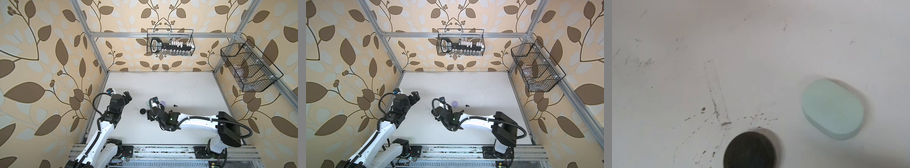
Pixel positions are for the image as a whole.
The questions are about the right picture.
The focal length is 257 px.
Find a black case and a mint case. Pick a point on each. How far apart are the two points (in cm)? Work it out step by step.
Black case: pixel (750, 159), depth: about 22.8 cm
Mint case: pixel (833, 109), depth: about 22.9 cm
Offset in the image plane: about 8.4 cm
Depth offset = 22.9 - 22.8 = 0.1 cm
Distance = sqrt(offset in the image plane^2 + depth offset^2) = sqrt(8.4^2 + 0.1^2) = 8.4 cm
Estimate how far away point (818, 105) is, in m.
0.234
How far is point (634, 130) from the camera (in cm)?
28.6
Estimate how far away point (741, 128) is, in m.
0.264
